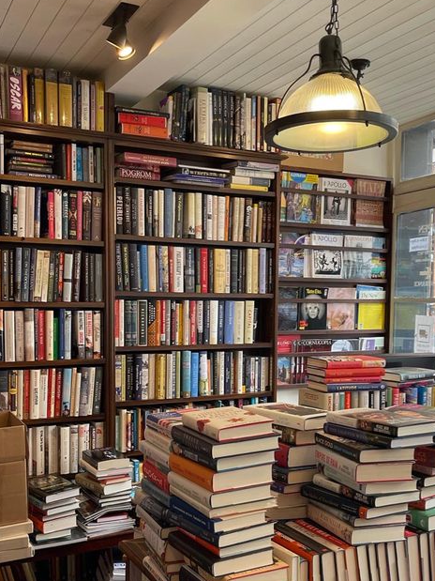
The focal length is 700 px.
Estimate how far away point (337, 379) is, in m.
2.93
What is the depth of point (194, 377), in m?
4.04
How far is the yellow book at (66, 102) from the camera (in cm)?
350.0
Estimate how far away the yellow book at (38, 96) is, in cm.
344.9
